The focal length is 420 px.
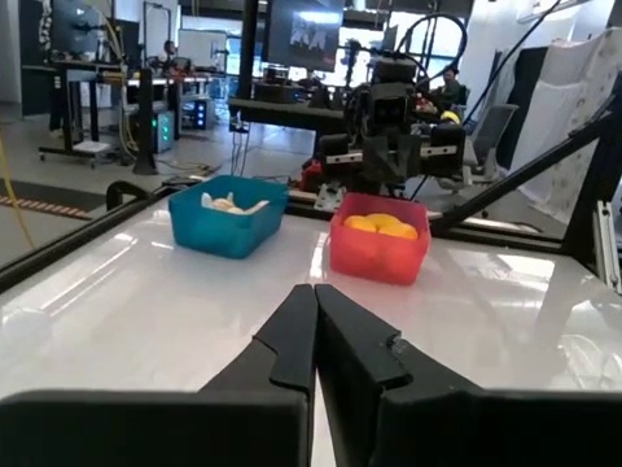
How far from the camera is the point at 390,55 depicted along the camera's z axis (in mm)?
615

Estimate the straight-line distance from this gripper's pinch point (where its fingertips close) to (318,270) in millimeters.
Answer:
450

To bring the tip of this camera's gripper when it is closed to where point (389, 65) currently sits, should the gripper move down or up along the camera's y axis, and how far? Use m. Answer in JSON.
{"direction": "up", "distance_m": 0.250}

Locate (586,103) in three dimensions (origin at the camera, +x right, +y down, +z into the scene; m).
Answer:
(2.269, -1.079, 3.676)

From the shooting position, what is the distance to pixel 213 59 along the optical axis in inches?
157.32

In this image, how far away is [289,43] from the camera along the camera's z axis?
4.220 feet

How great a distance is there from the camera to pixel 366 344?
0.073 m

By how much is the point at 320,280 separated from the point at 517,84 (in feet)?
15.608

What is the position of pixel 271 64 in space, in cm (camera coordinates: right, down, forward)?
(-12.1, -50.7, 125.7)

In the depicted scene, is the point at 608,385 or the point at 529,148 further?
the point at 529,148

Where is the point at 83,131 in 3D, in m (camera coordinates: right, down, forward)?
(-2.188, -0.980, 3.858)

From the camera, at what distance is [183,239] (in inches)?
22.22

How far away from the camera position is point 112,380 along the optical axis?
0.316m

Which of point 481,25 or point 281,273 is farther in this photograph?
point 481,25

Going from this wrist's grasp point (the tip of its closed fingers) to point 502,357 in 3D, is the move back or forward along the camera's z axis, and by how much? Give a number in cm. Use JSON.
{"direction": "forward", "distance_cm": 31.9}

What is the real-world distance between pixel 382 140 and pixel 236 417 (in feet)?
1.779

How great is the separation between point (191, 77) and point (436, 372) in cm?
437.0

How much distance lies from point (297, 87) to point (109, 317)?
1.135 meters

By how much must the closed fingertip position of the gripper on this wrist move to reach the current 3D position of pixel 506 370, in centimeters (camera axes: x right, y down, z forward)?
(18.2, 10.8, 29.8)

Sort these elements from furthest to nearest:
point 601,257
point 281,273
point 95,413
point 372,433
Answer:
point 601,257 > point 281,273 > point 372,433 > point 95,413

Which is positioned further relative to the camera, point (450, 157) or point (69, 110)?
point (69, 110)

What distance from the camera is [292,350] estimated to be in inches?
2.76

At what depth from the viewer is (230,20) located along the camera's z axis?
4147 millimetres

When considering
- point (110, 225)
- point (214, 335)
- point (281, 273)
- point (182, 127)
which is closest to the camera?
point (214, 335)

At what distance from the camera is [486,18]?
426.6 centimetres

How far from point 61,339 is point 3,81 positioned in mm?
5702

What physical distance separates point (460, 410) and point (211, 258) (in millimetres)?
531
